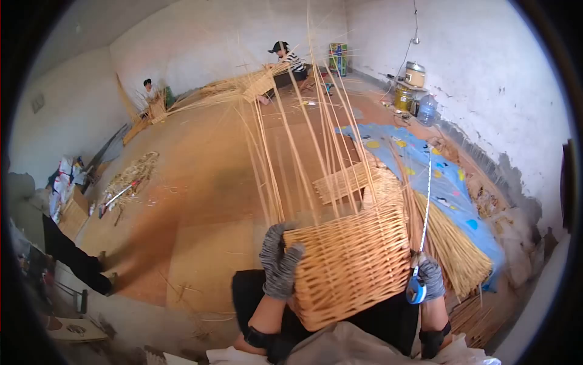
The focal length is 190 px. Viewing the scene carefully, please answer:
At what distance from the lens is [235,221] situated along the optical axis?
3.651 feet

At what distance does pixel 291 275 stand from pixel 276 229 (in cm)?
8.0

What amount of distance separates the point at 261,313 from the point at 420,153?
1.50 meters

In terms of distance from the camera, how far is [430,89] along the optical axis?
1402 mm

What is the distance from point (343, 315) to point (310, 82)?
8.344 feet

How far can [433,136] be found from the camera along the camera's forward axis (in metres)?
1.40

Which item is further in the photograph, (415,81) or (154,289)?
(415,81)

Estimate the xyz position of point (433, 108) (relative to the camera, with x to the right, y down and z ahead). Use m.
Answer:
(1.556, -0.862, 1.452)

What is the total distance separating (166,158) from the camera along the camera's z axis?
1712 millimetres

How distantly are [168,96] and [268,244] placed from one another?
3.50 metres

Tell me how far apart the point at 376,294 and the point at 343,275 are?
0.09 meters

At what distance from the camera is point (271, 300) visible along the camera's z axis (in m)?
0.27

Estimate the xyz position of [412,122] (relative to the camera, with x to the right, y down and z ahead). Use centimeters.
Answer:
(136.9, -72.8, 166.1)

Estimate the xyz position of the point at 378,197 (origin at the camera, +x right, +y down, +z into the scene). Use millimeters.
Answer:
(532, 56, 1036)

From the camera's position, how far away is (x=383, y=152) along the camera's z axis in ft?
4.10

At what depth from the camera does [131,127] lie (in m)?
2.65

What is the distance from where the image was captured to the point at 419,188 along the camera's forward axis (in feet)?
3.26

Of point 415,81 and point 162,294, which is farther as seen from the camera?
point 415,81

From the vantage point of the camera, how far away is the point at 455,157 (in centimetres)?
115.4

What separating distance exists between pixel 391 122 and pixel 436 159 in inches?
30.20
